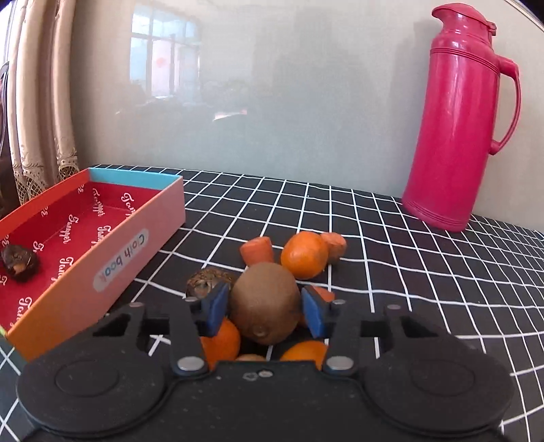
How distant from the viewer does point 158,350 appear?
13.7 centimetres

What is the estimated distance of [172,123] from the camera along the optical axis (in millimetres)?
448

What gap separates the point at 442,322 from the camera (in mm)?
170

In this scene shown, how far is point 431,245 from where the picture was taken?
27.6 centimetres

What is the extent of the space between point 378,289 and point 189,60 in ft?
1.57

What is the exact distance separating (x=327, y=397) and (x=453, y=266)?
0.28 meters

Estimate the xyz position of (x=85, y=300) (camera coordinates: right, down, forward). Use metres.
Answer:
(-0.123, 0.047, 0.135)

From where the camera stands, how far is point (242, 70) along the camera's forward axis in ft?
1.24

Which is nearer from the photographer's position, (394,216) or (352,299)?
(352,299)

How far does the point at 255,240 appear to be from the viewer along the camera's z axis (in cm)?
22.8

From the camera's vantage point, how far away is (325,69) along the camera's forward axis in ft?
1.15

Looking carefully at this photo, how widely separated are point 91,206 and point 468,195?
549 millimetres

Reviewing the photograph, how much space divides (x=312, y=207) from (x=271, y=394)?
30.7 centimetres

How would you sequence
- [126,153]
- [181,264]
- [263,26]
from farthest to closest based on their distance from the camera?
1. [126,153]
2. [263,26]
3. [181,264]

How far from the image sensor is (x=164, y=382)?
0.05 metres

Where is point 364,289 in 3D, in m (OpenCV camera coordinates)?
(0.086, 0.051, 0.207)

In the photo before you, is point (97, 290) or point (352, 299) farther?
point (352, 299)

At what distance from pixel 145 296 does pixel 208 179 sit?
0.27m

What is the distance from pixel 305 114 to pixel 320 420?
0.43 m

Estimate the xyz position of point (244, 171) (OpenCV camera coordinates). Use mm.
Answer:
(-43, -113, 470)

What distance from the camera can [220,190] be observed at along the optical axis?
368 millimetres

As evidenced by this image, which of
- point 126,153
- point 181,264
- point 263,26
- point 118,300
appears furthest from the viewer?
point 126,153

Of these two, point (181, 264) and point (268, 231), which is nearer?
point (181, 264)
